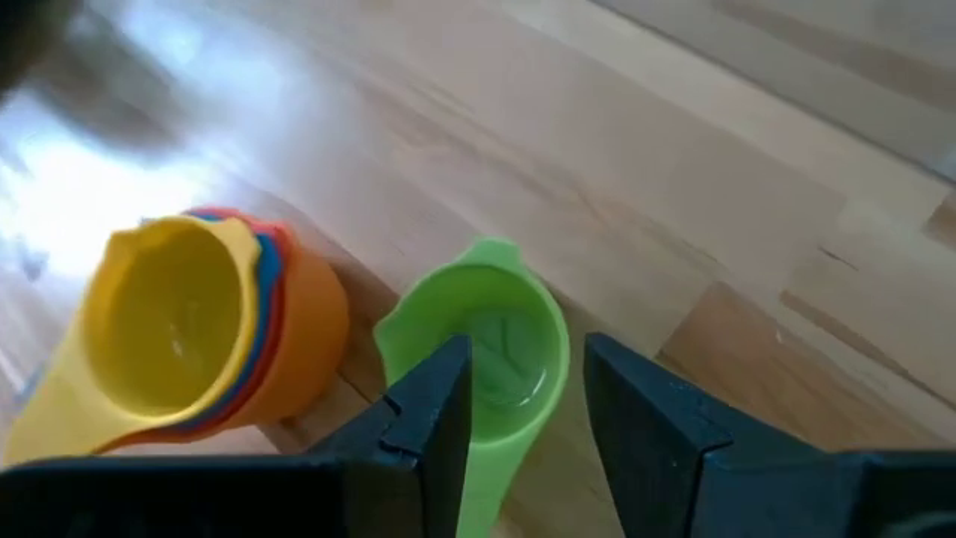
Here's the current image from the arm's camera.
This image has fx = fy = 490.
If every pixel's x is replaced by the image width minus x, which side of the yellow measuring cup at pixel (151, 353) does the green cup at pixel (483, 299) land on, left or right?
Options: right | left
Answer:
left
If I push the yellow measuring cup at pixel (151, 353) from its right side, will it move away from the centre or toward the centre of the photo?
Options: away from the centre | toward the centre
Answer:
away from the centre
